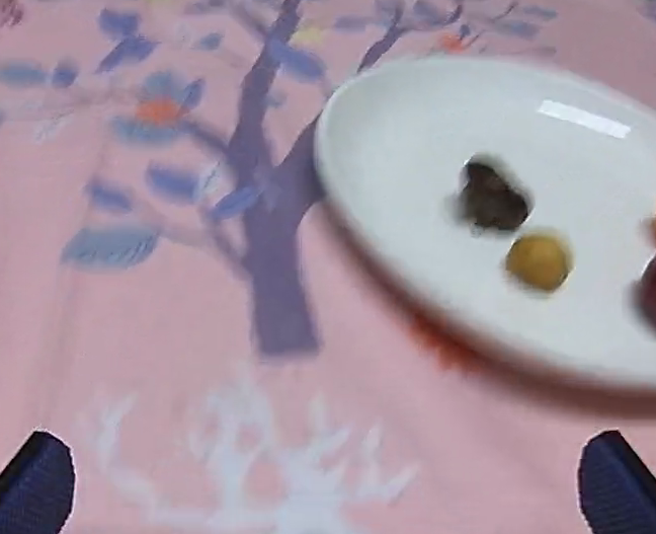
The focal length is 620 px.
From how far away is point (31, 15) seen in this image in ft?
1.30

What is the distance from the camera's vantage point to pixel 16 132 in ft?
0.97

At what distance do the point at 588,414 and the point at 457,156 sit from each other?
0.16 meters

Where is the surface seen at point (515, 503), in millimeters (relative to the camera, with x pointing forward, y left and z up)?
(189, -62, -78)

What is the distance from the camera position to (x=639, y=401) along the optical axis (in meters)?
0.23

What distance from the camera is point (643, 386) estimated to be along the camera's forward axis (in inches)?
7.52

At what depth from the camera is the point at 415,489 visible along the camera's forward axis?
0.19 metres

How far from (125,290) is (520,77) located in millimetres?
277

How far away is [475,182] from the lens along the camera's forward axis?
0.27 m

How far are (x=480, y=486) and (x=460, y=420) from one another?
2.7cm

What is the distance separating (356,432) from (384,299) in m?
0.06

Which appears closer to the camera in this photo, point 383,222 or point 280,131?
point 383,222

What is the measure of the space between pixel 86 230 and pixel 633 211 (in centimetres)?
28.1

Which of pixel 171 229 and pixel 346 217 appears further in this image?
pixel 171 229

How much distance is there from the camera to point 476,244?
27.6 centimetres

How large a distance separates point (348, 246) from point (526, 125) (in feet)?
0.54

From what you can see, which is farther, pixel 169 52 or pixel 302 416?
pixel 169 52

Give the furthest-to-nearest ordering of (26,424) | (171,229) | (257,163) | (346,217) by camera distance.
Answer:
(257,163)
(171,229)
(346,217)
(26,424)

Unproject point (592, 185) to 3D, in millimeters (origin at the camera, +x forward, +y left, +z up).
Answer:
(328, -149, 46)

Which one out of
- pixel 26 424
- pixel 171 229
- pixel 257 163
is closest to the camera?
pixel 26 424

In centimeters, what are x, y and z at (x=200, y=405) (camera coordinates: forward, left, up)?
(20.3, 4.3, -4.7)

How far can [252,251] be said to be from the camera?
25.8 cm

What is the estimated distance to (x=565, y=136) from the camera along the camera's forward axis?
0.36 metres
